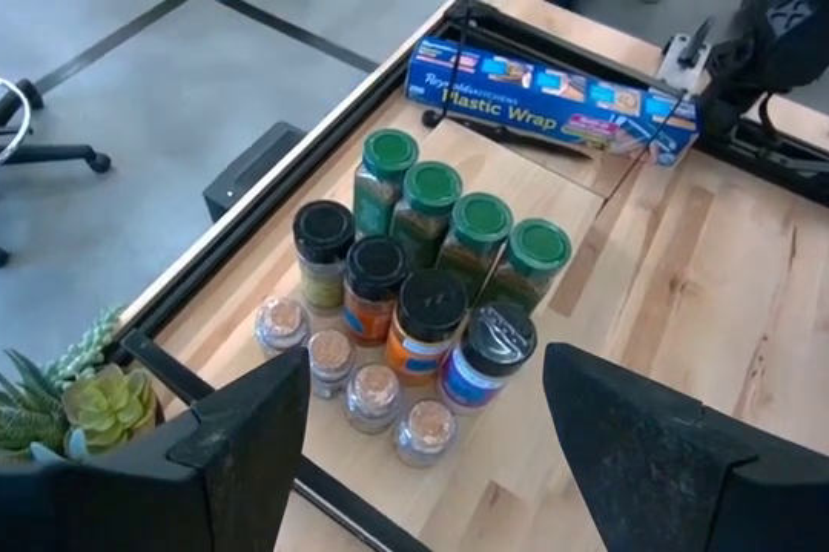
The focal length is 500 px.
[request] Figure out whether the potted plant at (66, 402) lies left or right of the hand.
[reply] Pretty sure it's left.
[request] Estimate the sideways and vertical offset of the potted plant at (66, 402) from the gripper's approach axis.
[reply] Shift 228 millimetres left and 142 millimetres down.
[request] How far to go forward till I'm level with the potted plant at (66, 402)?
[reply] 197 millimetres along the approach axis.
